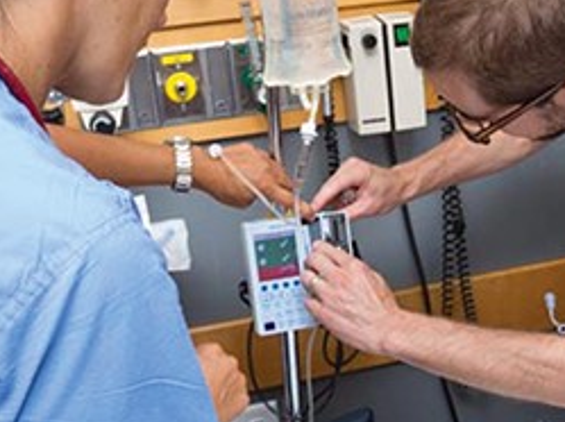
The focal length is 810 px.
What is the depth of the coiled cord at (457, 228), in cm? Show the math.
Endpoints: (443, 113), (466, 321)
Physical size ≈ 38.9 cm
Size in the image = sqrt((466 - 443)^2 + (321 - 113)^2) = 209 px
Depth = focal length * physical size / size in the image = 810 * 38.9 / 209 = 150.8 cm
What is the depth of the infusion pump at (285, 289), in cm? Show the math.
Endpoints: (293, 218), (293, 332)
Physical size ≈ 15.2 cm
Size in the image = 332 - 218 = 114 px
Depth = focal length * physical size / size in the image = 810 * 15.2 / 114 = 108.0 cm
